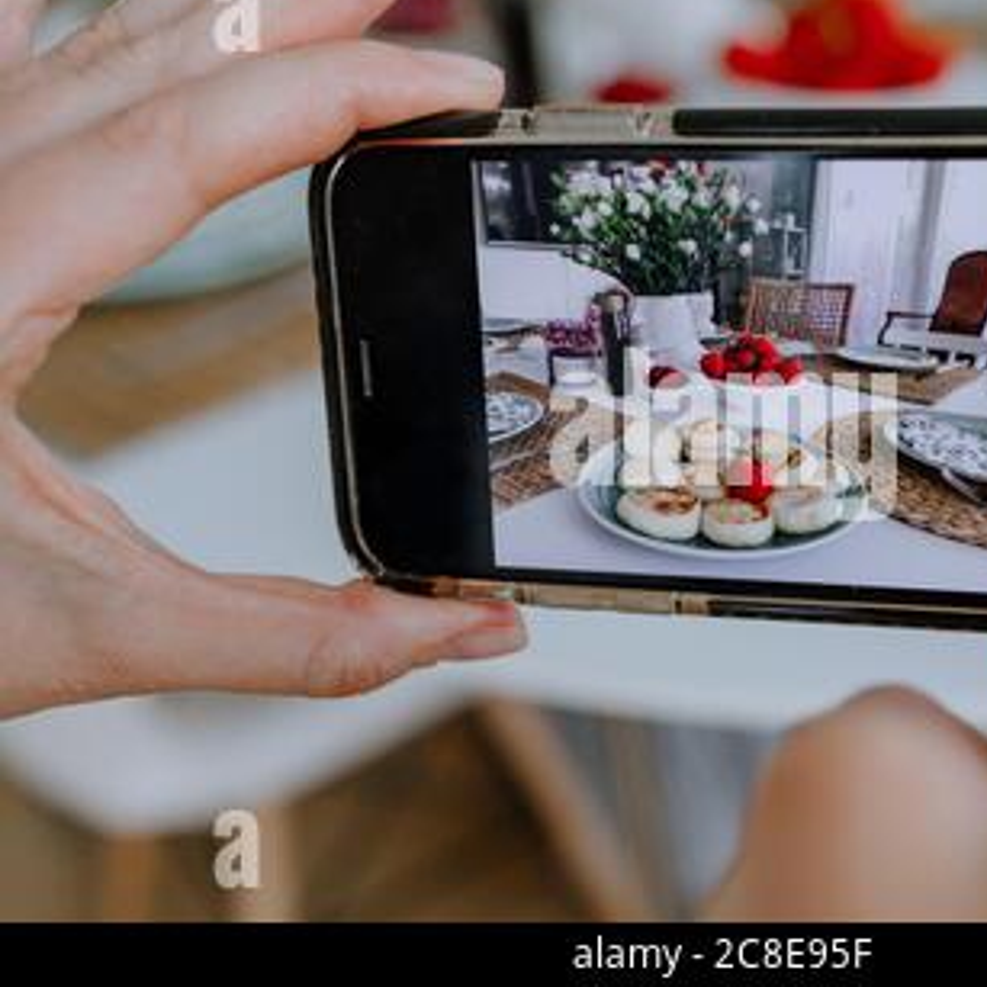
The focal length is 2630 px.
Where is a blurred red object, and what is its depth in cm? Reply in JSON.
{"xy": [847, 43], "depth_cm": 212.3}
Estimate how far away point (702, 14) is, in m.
2.175
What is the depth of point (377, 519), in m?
1.054
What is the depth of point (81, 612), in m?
0.969
